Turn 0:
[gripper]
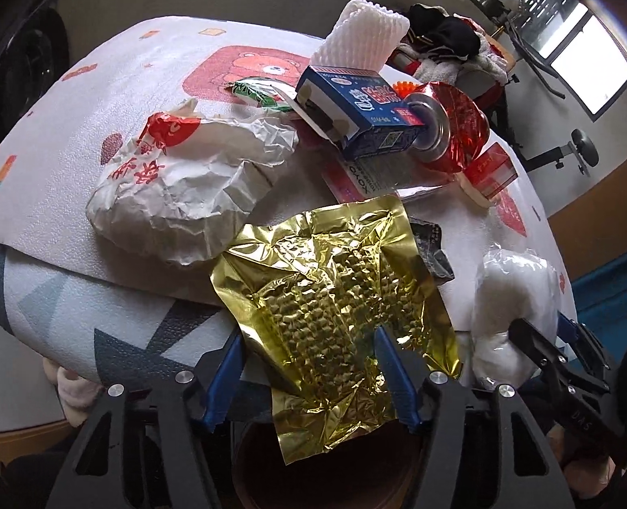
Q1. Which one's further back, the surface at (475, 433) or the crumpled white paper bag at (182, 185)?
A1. The crumpled white paper bag at (182, 185).

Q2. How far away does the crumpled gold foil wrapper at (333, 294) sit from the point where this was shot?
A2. 12.2 cm.

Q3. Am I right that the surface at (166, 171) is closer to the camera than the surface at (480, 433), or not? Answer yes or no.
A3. No.

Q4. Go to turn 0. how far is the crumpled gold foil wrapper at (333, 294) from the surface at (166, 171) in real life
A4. 10.6 cm.

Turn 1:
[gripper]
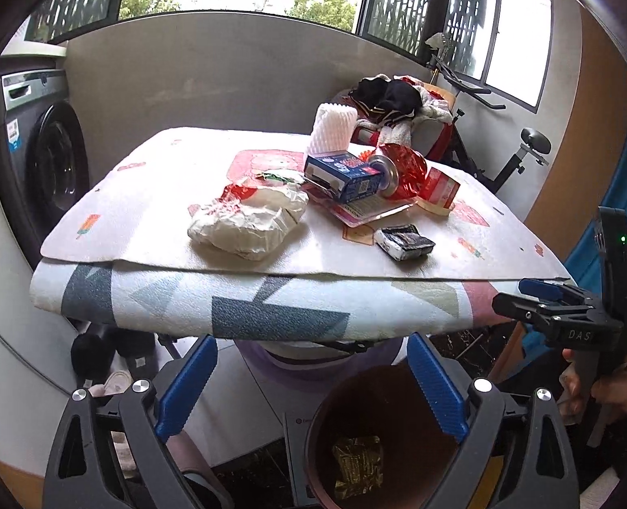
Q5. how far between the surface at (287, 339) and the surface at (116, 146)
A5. 119.3 cm.

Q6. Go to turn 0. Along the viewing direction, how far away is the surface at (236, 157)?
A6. 12.6 cm.

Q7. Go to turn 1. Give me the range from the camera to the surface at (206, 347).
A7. 10.1 cm.

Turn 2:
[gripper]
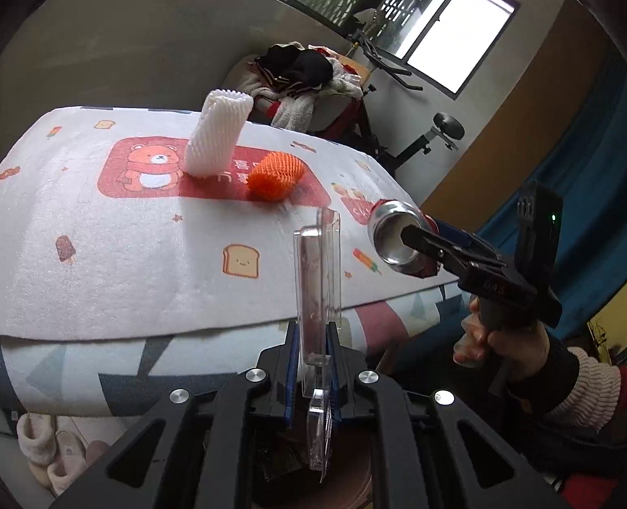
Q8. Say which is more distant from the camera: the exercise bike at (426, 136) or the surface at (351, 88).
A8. The exercise bike at (426, 136).

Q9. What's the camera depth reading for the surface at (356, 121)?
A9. 142.6 cm.

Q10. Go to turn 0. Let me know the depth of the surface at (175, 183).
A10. 10.8 cm.

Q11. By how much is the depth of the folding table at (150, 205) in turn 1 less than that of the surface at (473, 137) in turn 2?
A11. 95.5 cm.

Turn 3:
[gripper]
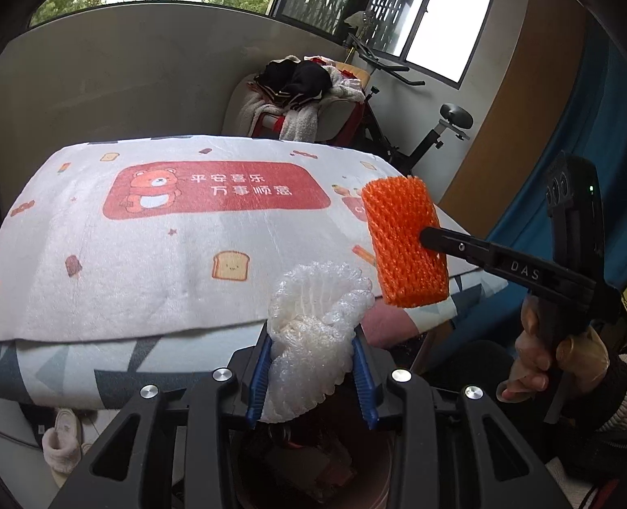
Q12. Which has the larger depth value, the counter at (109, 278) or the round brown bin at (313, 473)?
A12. The round brown bin.

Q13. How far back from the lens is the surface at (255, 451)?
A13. 33.2 cm.

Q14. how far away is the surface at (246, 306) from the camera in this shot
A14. 23.7 cm.

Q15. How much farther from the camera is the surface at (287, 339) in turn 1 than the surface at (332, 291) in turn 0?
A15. 7.5 cm.

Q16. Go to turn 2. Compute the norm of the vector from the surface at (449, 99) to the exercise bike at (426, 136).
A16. 43.0 cm.

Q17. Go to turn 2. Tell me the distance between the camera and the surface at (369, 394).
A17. 6.9 cm.

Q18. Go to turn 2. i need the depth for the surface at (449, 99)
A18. 124.8 cm.

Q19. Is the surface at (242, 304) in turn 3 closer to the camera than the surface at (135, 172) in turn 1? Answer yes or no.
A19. Yes.

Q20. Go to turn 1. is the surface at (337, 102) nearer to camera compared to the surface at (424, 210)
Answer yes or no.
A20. No.

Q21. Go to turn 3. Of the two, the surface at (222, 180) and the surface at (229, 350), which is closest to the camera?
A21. The surface at (229, 350).

